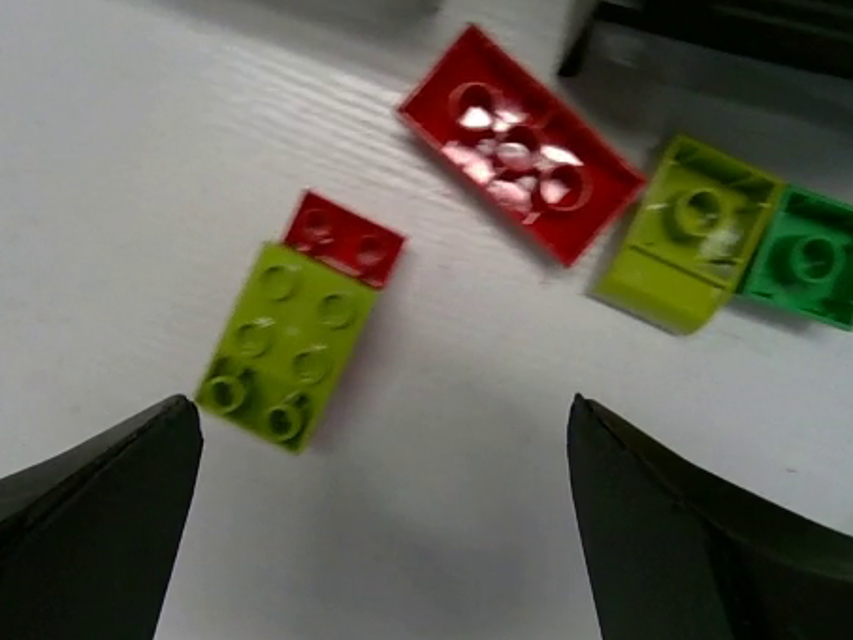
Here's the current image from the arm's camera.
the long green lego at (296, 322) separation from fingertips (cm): 4.9
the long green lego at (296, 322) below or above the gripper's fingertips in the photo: above
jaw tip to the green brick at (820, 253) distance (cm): 13.3
